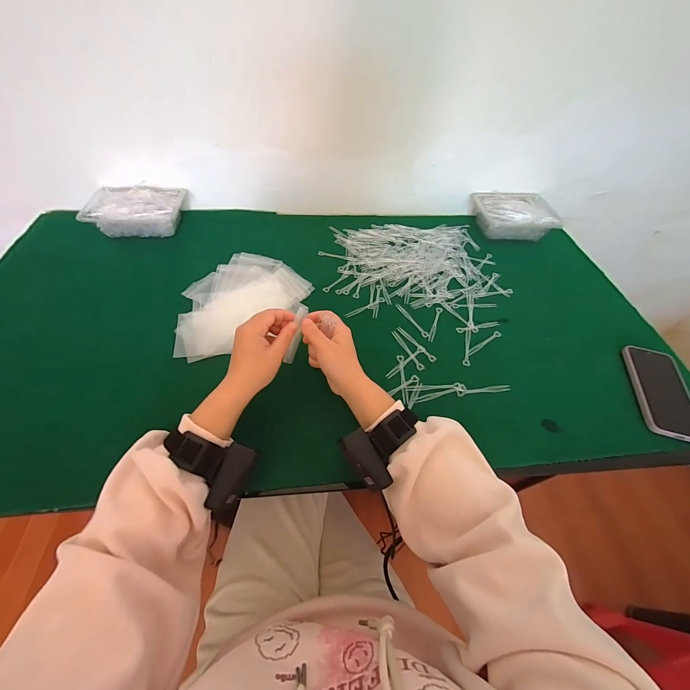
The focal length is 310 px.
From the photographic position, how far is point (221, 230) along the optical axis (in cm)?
70.0

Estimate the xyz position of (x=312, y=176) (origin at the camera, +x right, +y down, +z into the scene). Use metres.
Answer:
(-0.071, -0.373, 0.676)

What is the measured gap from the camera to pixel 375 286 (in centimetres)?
59.3

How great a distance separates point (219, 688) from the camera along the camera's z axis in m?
0.239

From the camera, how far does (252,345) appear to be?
0.377 metres

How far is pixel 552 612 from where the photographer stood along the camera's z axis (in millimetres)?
233

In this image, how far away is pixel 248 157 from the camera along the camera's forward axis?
66.6 cm

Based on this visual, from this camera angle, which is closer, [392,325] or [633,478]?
[392,325]

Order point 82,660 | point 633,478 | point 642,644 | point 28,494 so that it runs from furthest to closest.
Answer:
point 633,478 > point 642,644 > point 28,494 > point 82,660

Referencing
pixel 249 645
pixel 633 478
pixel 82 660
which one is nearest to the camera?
pixel 82 660

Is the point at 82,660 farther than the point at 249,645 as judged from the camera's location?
No

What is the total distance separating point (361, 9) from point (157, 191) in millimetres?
506

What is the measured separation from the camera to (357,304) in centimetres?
56.3

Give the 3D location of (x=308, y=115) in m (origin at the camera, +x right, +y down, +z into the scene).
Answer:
(-0.074, -0.462, 0.617)

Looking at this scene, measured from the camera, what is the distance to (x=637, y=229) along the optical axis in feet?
2.843

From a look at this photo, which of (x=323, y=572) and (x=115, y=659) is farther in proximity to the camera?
(x=323, y=572)

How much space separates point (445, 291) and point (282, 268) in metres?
0.318

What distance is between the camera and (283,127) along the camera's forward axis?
2.080 feet

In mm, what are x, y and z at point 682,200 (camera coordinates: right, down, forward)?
(854, -367, 776)

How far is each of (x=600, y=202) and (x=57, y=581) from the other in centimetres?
136.6

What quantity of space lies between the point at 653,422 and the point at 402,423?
15.24 inches

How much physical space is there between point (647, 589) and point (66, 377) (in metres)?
1.633

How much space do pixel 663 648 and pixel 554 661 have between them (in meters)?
0.893
